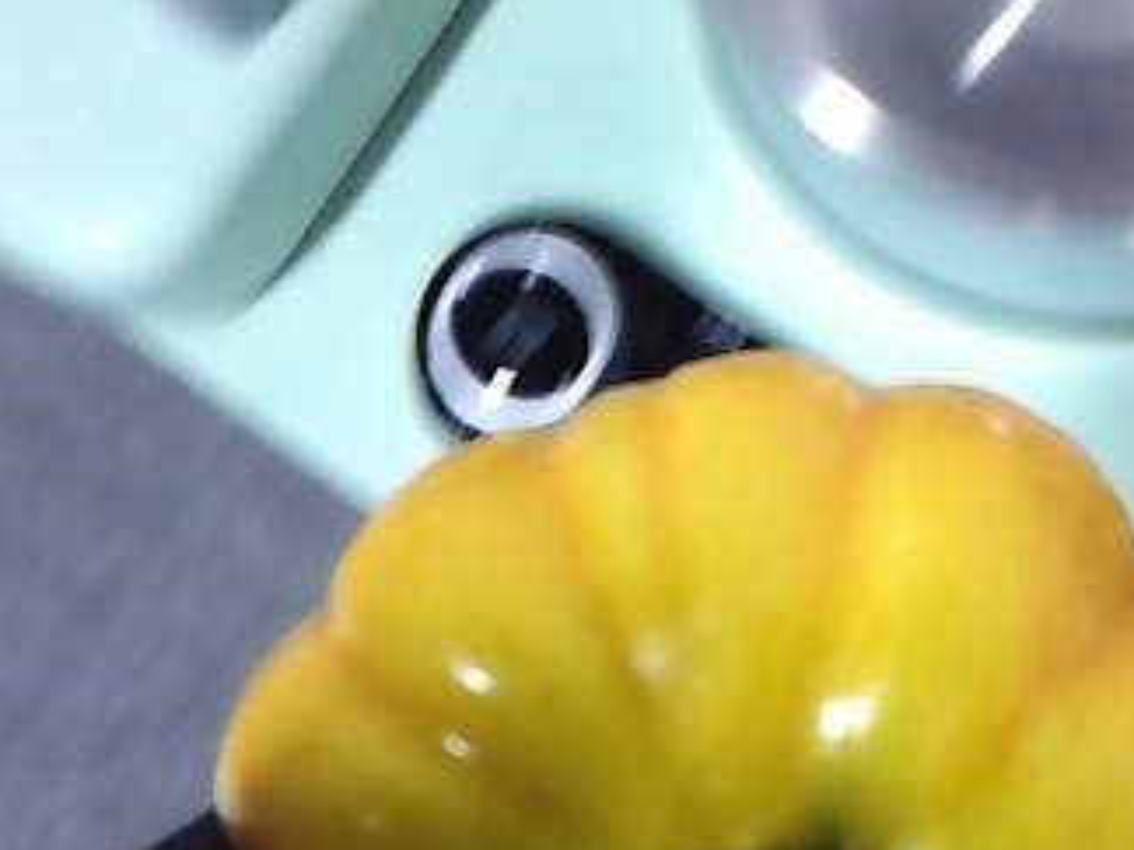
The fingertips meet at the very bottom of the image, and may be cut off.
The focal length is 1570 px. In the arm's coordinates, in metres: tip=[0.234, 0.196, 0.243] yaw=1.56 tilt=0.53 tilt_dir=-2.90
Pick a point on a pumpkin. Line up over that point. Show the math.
Pumpkin: at (757, 841)
Spot straight below the gripper: (761, 846)
Error right in the image: about 0.003 m
Error up in the image: about 0.003 m
Image right, in the arm's axes = (cos(yaw), sin(yaw)) = (cos(1.56), sin(1.56)) = (0.011, 1.000)
Image up, in the arm's axes = (-sin(yaw), cos(yaw)) = (-1.000, 0.011)
Move = error right * image right + error up * image up = 0.003 * (0.011, 1.000) + 0.003 * (-1.000, 0.011) = (-0.003, 0.003) m
Goal = tip + move = (0.234, 0.196) + (-0.003, 0.003) = (0.231, 0.199) m
Length of the move = sqrt((-0.003)^2 + 0.003^2) = 0.004 m
Lined up already (within 0.02 m)? 0.004 < 0.02, so yes
